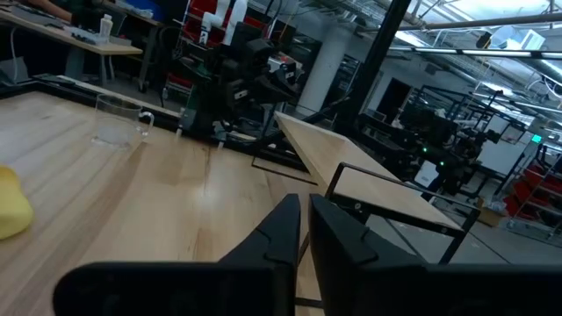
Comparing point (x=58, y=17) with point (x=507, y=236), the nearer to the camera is point (x=58, y=17).
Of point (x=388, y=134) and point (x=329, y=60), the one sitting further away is point (x=329, y=60).
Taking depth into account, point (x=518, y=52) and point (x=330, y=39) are 2.66 metres apart.
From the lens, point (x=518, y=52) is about 3.97 metres away.
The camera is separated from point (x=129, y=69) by 4.01 metres.
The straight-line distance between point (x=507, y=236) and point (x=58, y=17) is 5.14 metres.
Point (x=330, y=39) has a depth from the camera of 4.58 metres.
